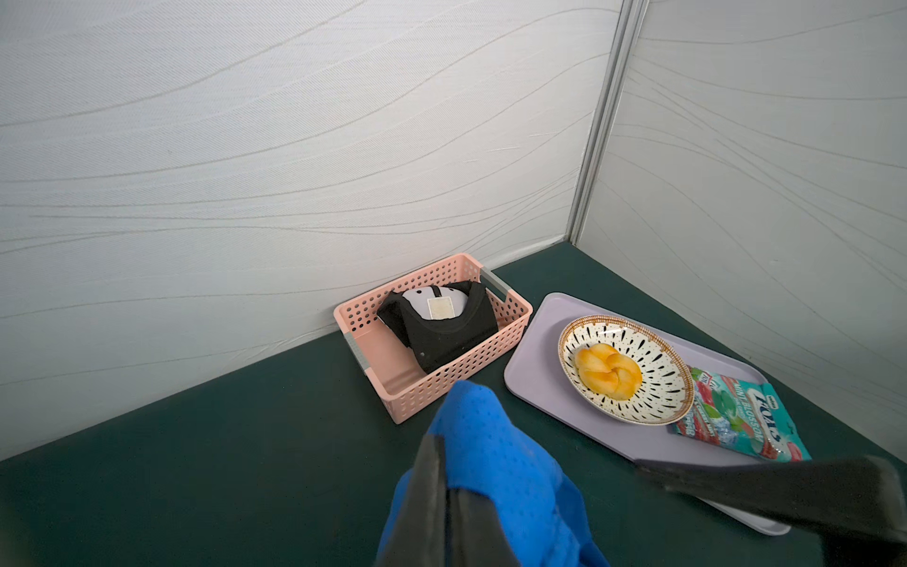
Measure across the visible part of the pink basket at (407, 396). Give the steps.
Physical size ≈ 21.8 cm
Edges: (408, 274), (470, 376)
Size in pixels = √((470 - 408)² + (376 - 274)²) = 119 px
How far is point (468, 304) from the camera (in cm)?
60.3
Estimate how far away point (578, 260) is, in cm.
79.7
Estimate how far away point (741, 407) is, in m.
0.469
